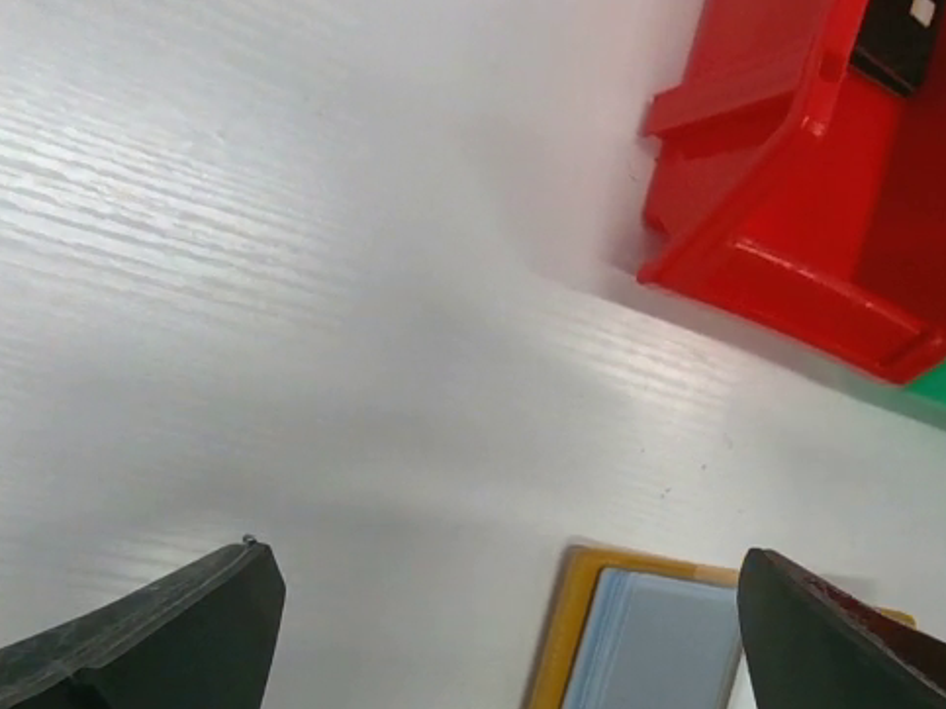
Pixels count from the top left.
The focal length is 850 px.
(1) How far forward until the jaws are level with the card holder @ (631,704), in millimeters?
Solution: 44 millimeters in the pointing direction.
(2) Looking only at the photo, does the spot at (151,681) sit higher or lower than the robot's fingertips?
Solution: In the photo, the spot at (151,681) appears lower than the robot's fingertips.
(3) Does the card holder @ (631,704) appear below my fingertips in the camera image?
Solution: Yes.
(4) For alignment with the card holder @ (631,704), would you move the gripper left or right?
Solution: I'd say right.
